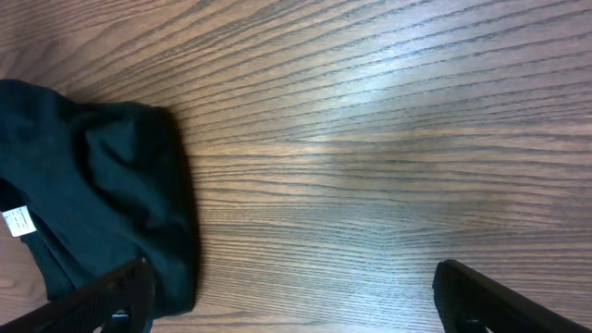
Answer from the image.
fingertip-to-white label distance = 333 millimetres.
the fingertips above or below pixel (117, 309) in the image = Above.
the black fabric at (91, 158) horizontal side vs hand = Left.
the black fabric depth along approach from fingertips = 156 millimetres.
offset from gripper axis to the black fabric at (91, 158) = Left by 171 millimetres / down by 27 millimetres.
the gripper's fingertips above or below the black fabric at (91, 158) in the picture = Below.
